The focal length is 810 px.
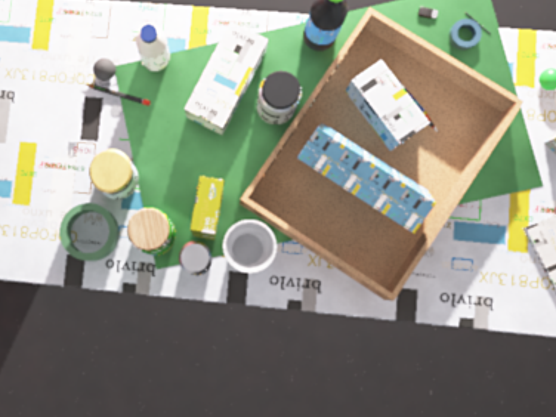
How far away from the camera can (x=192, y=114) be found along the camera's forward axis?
4.613 feet

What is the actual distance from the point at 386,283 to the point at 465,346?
2.856 ft

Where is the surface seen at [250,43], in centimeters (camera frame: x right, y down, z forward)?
(-4.8, -28.7, 141.2)

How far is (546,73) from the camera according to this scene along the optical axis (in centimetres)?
148.1

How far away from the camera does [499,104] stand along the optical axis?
1476 millimetres

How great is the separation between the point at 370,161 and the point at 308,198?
19.3cm

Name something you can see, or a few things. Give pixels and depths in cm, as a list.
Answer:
- box (386, 105): 140.8 cm
- can (113, 173): 133.3 cm

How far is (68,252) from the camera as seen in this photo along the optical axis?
54.22 inches

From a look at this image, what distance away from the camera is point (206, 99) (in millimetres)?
1397

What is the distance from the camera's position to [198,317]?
2.20m

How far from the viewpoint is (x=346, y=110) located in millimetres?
1481

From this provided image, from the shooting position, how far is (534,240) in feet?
4.83

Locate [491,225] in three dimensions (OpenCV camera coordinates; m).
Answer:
(0.364, 0.028, 1.483)

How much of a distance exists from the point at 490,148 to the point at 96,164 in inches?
25.82
